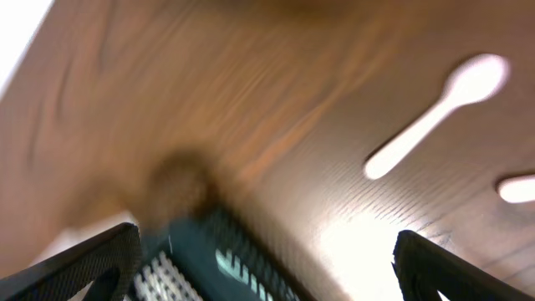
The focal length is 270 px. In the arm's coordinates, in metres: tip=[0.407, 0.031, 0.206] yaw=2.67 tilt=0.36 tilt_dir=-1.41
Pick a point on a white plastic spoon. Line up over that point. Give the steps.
White plastic spoon: at (515, 187)
Spot straight below the gripper: (308, 154)
Gap right in the picture: about 0.201 m
Gap up in the picture: about -0.025 m
Picture right, in the arm's axes = (cos(yaw), sin(yaw)) = (cos(2.67), sin(2.67)) = (-0.891, 0.454)
Picture up, in the arm's axes = (-sin(yaw), cos(yaw)) = (-0.454, -0.891)
Move = gap right * picture right + gap up * picture up = 0.201 * (-0.891, 0.454) + (-0.025) * (-0.454, -0.891) = (-0.168, 0.114) m
New position = tip + move = (0.407, 0.031) + (-0.168, 0.114) = (0.239, 0.145) m
Length of the move = sqrt((-0.168)^2 + 0.114^2) = 0.203 m
Lined up to begin with (within 0.02 m)? 0.203 >= 0.02, so no
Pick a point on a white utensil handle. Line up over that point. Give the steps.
White utensil handle: at (398, 147)
Spot straight below the gripper: (308, 154)
Gap right in the picture: about 0.093 m
Gap up in the picture: about 0.011 m
Picture right, in the arm's axes = (cos(yaw), sin(yaw)) = (cos(2.67), sin(2.67)) = (-0.891, 0.454)
Picture up, in the arm's axes = (-sin(yaw), cos(yaw)) = (-0.454, -0.891)
Move = gap right * picture right + gap up * picture up = 0.093 * (-0.891, 0.454) + 0.011 * (-0.454, -0.891) = (-0.088, 0.032) m
New position = tip + move = (0.407, 0.031) + (-0.088, 0.032) = (0.319, 0.063) m
Length of the move = sqrt((-0.088)^2 + 0.032^2) = 0.094 m
Lined up to begin with (within 0.02 m)? 0.094 >= 0.02, so no
